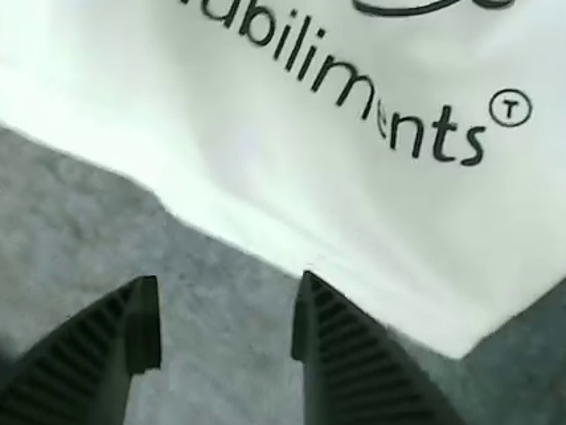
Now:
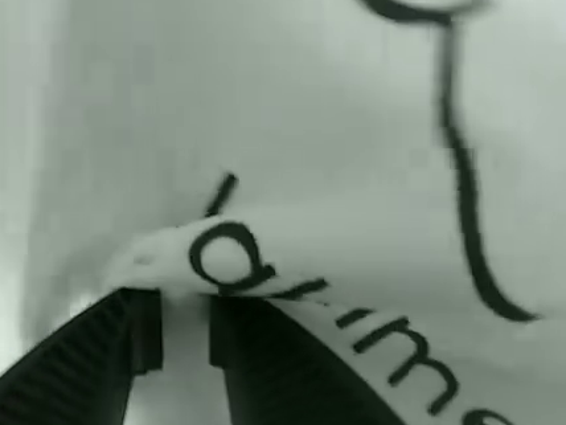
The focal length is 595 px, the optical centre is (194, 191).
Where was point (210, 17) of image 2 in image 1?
out of view
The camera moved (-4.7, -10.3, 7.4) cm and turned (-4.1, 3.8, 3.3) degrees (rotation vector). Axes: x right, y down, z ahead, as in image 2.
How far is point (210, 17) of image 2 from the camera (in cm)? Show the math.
In image 1: out of view, so can't triangulate
Depth ≈ 12.6 cm
